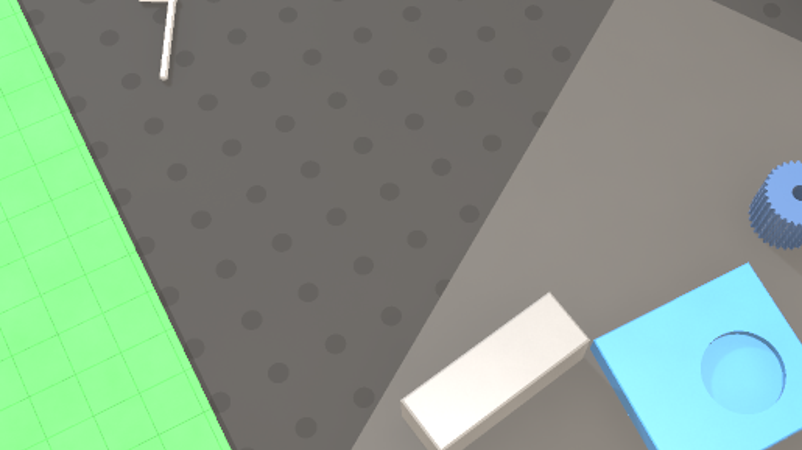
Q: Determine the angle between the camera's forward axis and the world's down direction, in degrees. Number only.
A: 24
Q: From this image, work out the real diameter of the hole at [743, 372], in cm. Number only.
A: 3
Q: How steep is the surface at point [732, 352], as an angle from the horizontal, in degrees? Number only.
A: 0
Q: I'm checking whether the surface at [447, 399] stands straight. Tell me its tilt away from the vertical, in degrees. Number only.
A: 90
